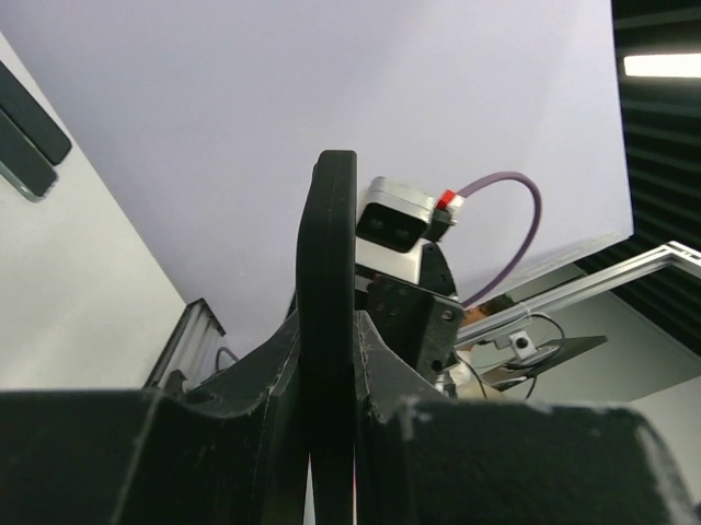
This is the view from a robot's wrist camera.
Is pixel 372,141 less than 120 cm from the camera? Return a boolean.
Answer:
True
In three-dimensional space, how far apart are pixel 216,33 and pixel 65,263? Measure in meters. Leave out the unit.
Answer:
0.416
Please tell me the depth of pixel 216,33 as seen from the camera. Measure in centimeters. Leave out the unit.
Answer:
67.3
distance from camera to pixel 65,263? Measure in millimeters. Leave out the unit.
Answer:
534
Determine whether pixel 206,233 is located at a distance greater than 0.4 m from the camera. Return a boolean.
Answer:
True
